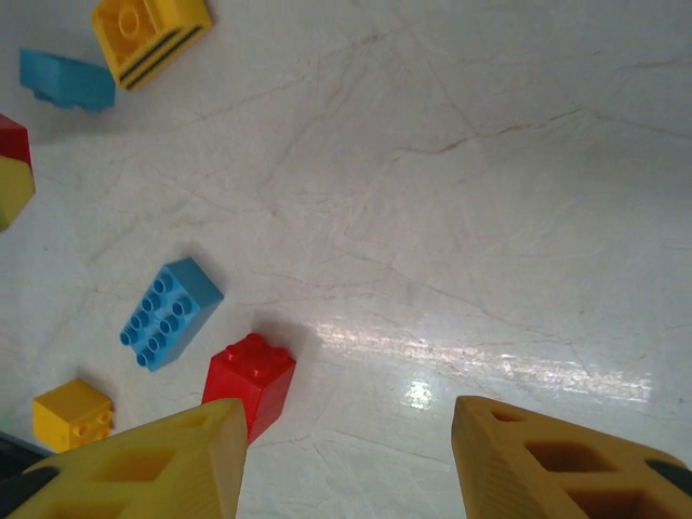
Imagine wiping the image blank with a sideways stroke beginning at the left border. Does the blue lego near (181, 297) vanish ahead of the centre point?
yes
When packing items in order from the camera's right side to its left side, would the gripper be packed after the blue lego near (181, 297)?
no
